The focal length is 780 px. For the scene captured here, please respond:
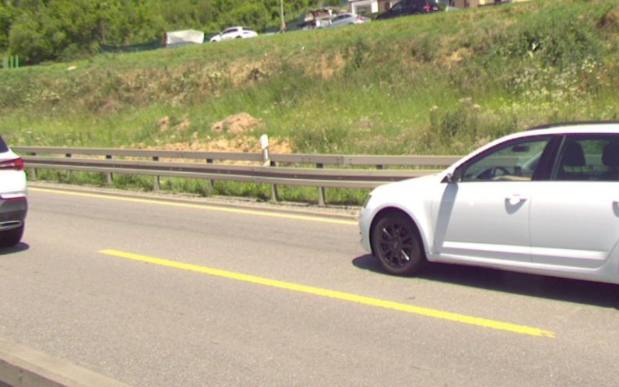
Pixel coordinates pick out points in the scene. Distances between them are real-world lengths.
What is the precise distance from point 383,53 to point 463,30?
438 cm

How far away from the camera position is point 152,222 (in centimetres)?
1274

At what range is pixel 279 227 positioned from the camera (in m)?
11.4

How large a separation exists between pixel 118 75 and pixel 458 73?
100ft

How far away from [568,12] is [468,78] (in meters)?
6.50

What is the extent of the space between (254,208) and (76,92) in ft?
144

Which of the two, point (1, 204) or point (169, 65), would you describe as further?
point (169, 65)

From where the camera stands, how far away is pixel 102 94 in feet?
171

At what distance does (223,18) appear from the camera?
7939 cm

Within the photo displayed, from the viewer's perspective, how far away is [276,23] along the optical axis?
78647mm

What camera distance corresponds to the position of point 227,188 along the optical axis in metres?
16.1

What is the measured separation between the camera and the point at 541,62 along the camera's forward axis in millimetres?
32441

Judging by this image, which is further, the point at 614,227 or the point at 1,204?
the point at 1,204

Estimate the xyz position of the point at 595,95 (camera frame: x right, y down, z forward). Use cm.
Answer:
(1051, -348, 2754)

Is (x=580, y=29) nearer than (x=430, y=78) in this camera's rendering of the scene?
Yes

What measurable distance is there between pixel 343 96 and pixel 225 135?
8781 millimetres

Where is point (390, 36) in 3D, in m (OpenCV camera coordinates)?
(4.51, -8.50, 42.57)

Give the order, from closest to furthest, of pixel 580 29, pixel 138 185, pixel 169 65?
pixel 138 185 → pixel 580 29 → pixel 169 65

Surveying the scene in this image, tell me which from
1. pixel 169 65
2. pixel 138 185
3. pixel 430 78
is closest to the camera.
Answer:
pixel 138 185

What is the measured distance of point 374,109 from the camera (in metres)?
34.0

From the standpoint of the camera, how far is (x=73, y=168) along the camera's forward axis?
8798mm

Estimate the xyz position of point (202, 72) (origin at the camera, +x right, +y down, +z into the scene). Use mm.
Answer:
(-6707, -7463, 49595)

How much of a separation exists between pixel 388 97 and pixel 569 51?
8135mm
